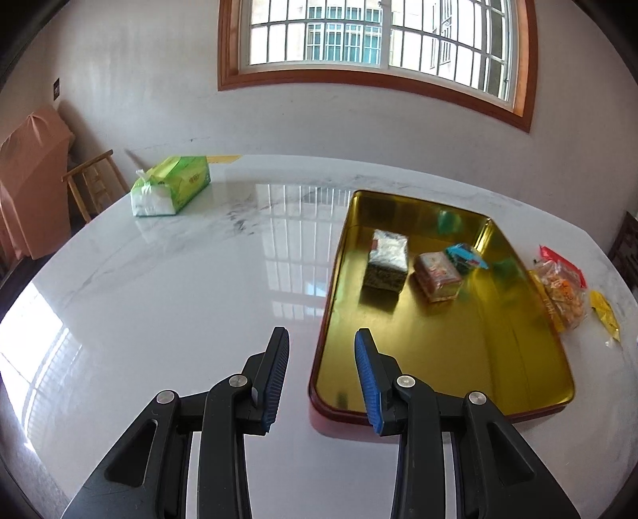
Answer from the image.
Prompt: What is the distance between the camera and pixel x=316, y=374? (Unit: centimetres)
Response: Roughly 10.4 cm.

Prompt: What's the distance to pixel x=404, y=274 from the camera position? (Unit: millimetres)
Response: Depth: 194 mm.

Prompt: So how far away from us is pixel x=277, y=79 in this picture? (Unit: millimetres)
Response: Looks like 828 mm.

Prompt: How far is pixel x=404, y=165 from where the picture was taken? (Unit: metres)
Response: Roughly 1.001 m from the viewpoint.

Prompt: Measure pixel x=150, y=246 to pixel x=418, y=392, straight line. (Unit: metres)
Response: About 0.321 m.

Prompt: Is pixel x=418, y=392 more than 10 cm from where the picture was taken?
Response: No.

